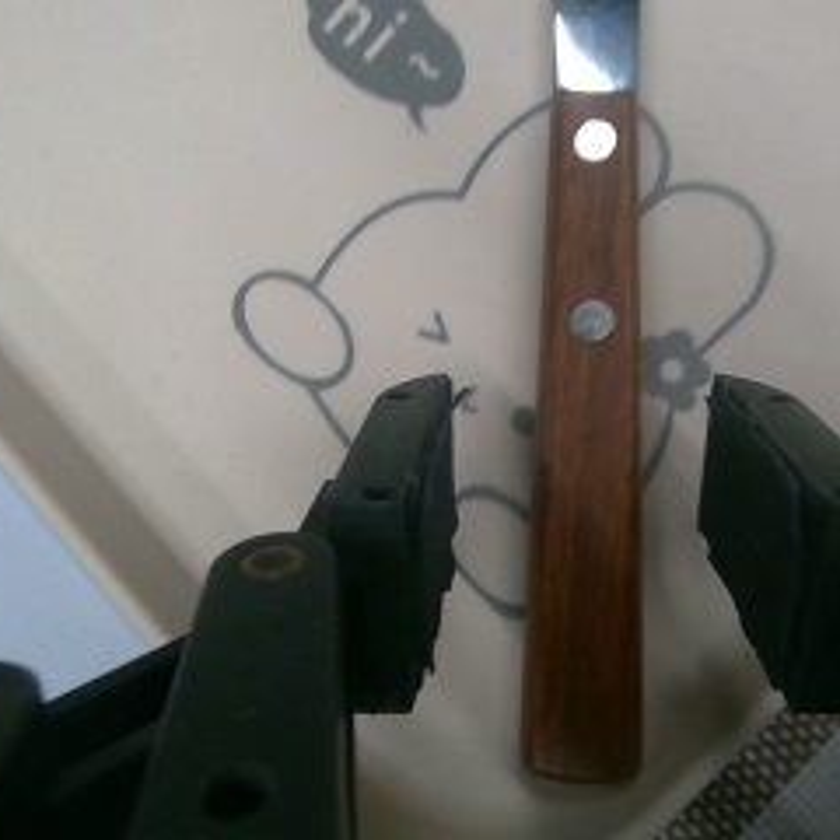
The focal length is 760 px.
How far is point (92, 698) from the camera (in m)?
0.06
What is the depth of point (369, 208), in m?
0.12
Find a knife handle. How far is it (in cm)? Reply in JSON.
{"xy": [579, 680], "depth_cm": 8.8}
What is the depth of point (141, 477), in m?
0.12
